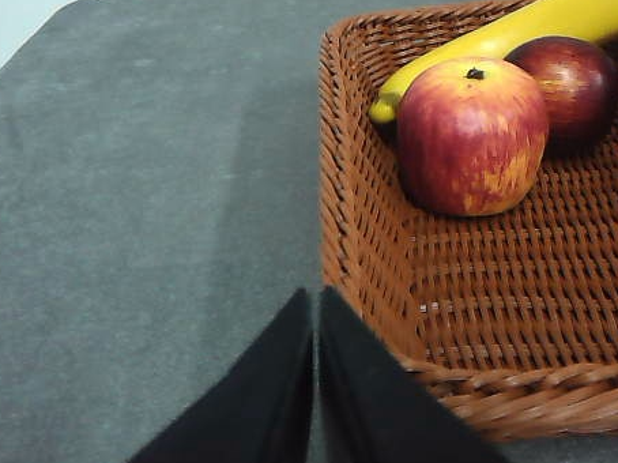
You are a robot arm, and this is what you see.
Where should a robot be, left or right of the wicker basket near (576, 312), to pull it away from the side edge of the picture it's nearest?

Left.

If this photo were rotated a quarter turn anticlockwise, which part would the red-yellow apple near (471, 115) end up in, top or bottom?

Top.

